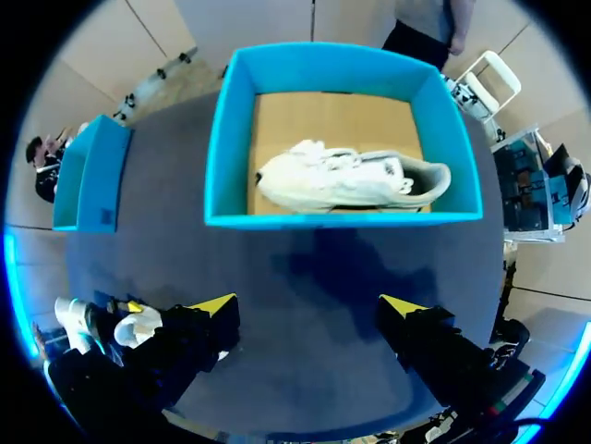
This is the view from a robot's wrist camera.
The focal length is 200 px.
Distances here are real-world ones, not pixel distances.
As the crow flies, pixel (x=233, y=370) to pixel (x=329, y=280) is 12in.
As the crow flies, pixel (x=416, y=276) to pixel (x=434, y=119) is 12in.
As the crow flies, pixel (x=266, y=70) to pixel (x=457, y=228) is 20in.
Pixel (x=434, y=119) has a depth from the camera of 11in.
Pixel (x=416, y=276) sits 13in from the camera.
